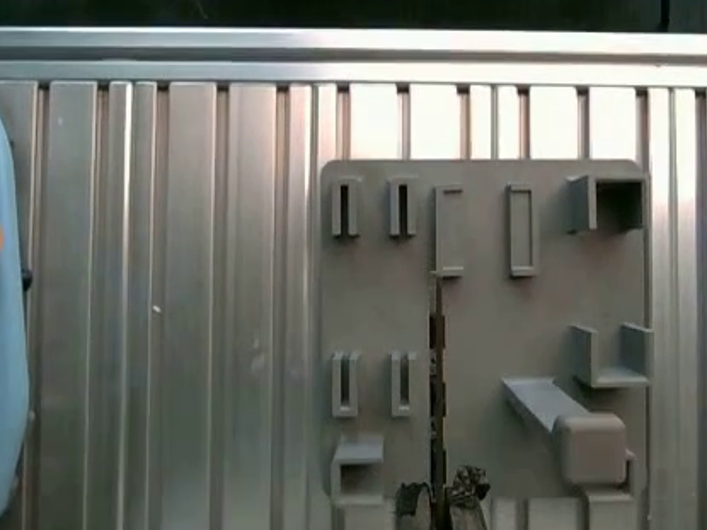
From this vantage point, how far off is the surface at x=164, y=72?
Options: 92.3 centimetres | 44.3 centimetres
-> 44.3 centimetres
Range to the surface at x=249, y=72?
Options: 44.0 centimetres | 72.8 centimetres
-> 44.0 centimetres
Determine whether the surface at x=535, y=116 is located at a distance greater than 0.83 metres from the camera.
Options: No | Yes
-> No
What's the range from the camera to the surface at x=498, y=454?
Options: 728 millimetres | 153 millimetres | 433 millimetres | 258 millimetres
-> 433 millimetres
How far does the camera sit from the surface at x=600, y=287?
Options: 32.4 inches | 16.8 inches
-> 16.8 inches
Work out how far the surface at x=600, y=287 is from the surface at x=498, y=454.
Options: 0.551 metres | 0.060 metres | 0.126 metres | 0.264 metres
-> 0.126 metres
